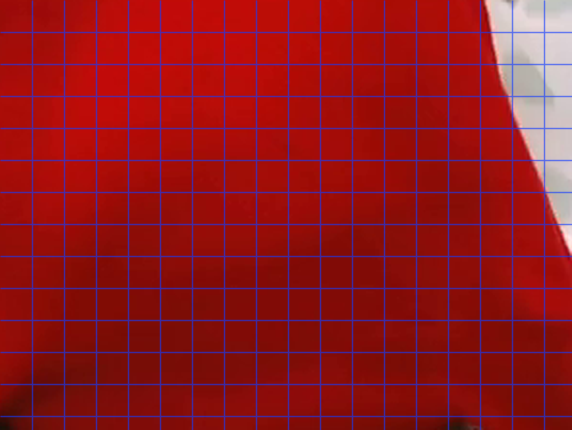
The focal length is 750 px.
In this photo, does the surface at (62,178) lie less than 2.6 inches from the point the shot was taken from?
no
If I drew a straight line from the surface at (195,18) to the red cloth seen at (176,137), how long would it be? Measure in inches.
Estimated: 0.9 inches.
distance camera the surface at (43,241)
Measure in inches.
About 5.4 inches from the camera.
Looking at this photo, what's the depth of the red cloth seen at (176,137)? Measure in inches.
Around 5.5 inches.
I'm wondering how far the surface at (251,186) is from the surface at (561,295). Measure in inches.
Around 2.5 inches.
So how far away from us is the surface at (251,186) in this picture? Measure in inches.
Maybe 5.6 inches.
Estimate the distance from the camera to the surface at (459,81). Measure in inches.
The camera is 5.7 inches from the surface at (459,81).
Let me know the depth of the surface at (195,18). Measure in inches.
About 5.6 inches from the camera.
